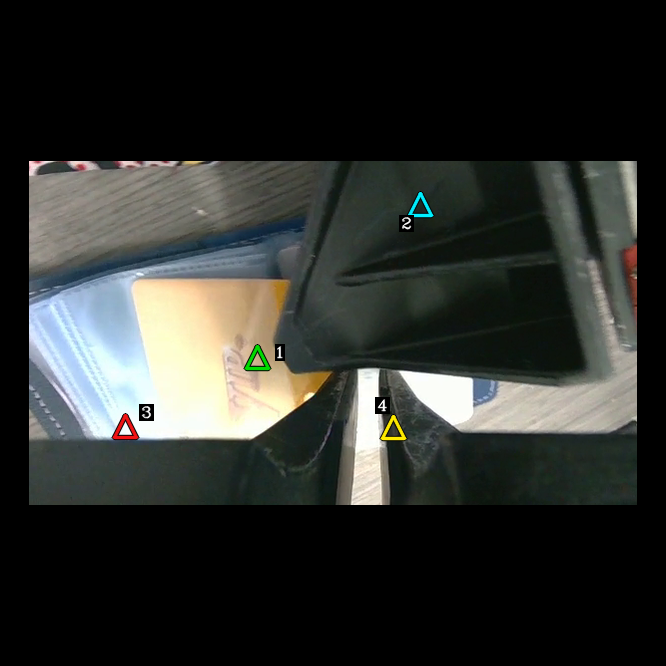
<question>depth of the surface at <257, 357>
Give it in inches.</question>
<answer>5 inches</answer>
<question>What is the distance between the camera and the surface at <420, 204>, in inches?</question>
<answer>3 inches</answer>
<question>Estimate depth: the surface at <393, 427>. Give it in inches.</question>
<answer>3 inches</answer>
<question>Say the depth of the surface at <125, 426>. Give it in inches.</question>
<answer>5 inches</answer>
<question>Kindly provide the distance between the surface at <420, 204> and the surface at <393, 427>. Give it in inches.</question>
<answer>2 inches</answer>
